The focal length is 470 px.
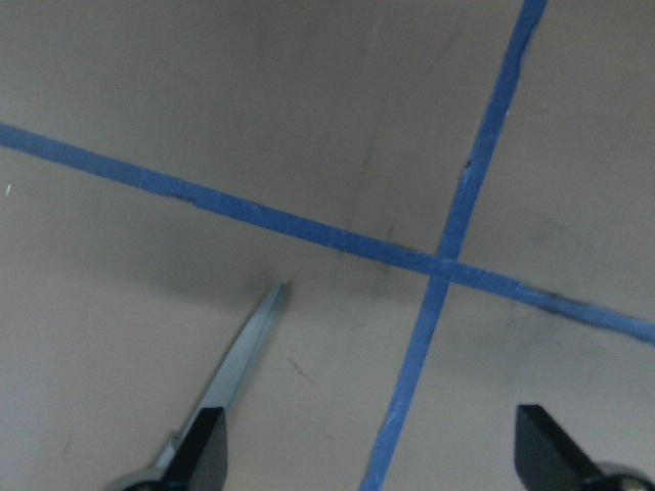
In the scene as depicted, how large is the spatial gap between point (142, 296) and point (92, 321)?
0.029 m

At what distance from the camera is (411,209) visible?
22.2 cm

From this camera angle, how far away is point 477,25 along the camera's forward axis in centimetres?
20.9

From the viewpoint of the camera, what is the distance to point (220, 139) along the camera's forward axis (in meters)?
0.218

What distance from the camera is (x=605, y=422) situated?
23.8 cm

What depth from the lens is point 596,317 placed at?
0.230m

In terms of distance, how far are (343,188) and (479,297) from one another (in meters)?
0.084

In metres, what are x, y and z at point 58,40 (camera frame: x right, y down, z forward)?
(-0.123, -0.092, 0.212)

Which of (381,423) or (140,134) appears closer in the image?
(140,134)

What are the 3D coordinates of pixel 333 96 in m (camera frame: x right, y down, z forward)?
(0.001, -0.067, 0.214)

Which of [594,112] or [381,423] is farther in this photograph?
[381,423]

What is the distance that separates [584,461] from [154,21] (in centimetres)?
22.7

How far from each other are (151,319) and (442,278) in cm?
14.3

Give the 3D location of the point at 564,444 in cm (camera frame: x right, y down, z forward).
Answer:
(5.6, 4.8, 11.4)

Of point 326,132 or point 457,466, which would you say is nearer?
point 326,132

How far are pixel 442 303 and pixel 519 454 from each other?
3.96 inches

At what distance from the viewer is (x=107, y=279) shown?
0.751ft

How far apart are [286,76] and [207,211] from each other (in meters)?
0.072

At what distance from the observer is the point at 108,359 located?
0.235 m

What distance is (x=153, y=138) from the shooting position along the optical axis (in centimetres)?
21.8

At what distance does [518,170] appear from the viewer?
0.718ft
